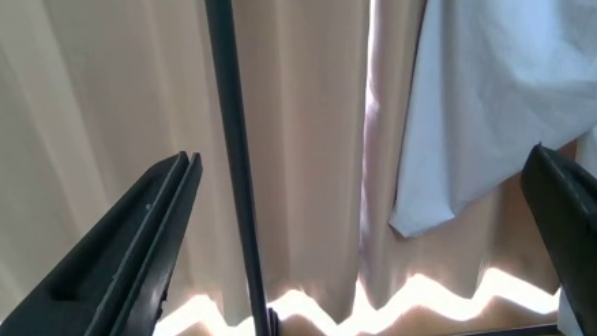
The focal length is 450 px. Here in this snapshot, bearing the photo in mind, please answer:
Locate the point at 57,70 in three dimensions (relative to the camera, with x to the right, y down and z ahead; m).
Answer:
(-0.298, -0.122, 0.576)

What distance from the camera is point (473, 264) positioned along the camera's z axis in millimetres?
816

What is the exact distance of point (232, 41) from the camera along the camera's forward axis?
0.39 metres

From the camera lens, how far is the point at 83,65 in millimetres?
577

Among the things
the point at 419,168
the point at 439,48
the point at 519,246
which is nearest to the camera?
the point at 439,48

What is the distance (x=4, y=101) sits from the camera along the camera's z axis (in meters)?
0.65

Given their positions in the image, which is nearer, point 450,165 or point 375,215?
point 450,165

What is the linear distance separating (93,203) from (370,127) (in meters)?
0.45

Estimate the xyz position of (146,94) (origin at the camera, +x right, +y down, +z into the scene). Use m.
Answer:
(-0.208, -0.101, 0.631)

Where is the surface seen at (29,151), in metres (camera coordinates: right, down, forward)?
(-0.407, -0.024, 0.701)

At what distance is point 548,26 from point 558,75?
0.05 m

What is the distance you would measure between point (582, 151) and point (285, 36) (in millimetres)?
395

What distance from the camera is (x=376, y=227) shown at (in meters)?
0.74

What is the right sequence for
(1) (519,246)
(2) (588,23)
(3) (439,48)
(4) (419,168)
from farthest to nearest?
(1) (519,246) → (4) (419,168) → (3) (439,48) → (2) (588,23)

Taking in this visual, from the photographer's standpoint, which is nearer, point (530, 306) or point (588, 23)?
point (588, 23)

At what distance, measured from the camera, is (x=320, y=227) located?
30.20 inches

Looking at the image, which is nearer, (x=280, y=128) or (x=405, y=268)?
(x=280, y=128)

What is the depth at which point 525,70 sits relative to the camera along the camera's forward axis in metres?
0.45

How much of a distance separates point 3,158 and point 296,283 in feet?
1.79

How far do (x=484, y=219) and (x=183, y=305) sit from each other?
60.8 centimetres

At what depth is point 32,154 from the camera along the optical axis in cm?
70.5

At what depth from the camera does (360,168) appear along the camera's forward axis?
0.67 m

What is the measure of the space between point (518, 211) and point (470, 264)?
0.477ft
